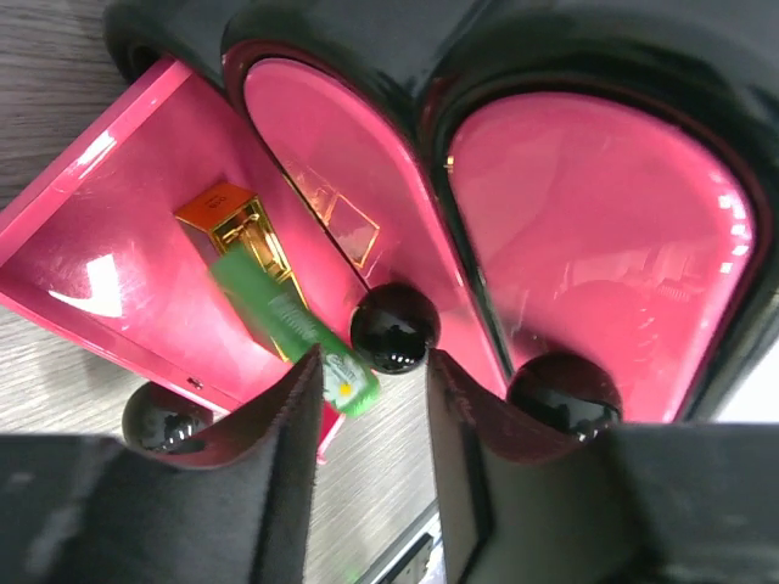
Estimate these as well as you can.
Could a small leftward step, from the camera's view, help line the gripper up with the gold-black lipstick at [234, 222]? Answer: yes
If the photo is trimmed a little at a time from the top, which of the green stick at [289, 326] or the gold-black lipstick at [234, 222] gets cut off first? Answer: the gold-black lipstick
